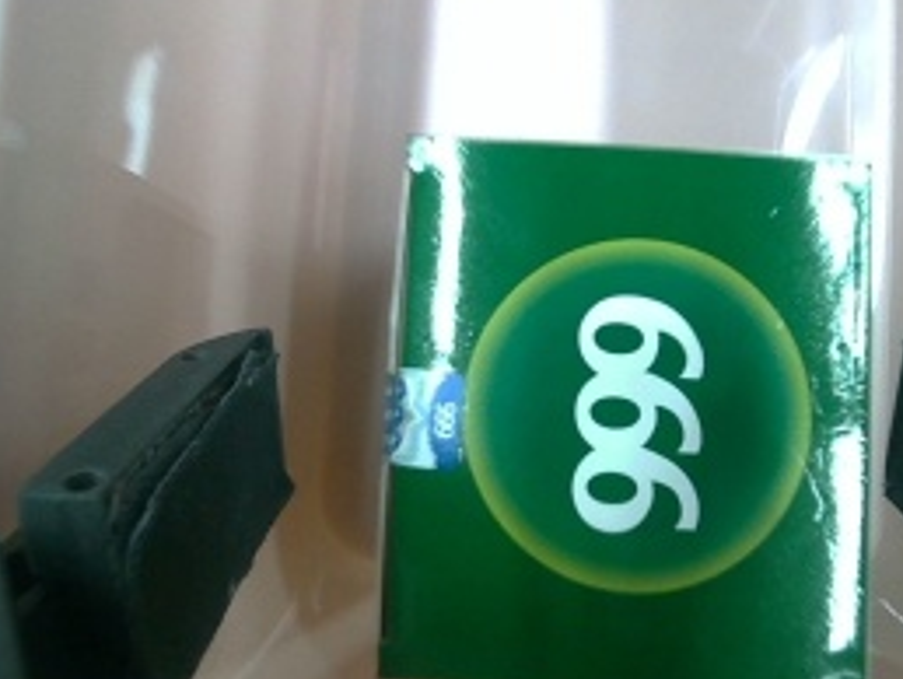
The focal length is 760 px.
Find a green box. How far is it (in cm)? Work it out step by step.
Location: (701, 509)
Opposite edges: (389, 409), (865, 429)
Apparent size = √((865 − 389)² + (429 − 409)²) = 476 px
Real size ≈ 7.4 cm
Depth = focal length × real size ÷ apparent size = 760 × 7.4 ÷ 476 = 11.8 cm
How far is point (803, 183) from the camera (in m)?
0.120
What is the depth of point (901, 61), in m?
0.197
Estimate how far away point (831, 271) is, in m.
0.119
